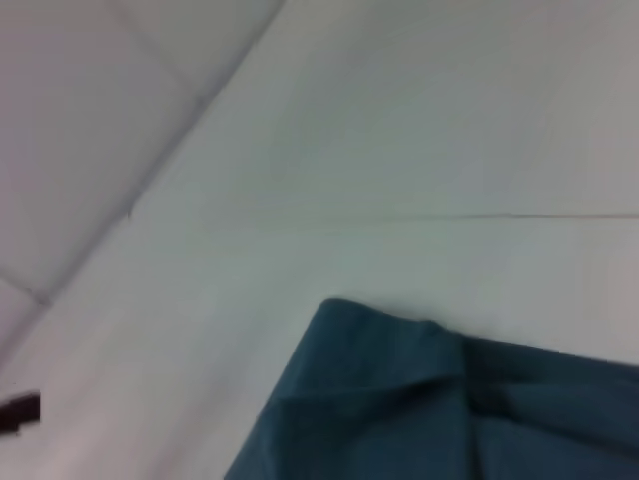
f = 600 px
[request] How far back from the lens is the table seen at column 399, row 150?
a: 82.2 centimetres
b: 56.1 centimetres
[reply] b
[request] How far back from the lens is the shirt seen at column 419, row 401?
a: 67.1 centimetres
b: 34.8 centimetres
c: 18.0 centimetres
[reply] b
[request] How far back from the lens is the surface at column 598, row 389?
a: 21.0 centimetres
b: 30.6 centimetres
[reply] b
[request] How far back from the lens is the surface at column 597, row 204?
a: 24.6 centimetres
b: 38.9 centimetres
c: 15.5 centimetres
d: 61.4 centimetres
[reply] b
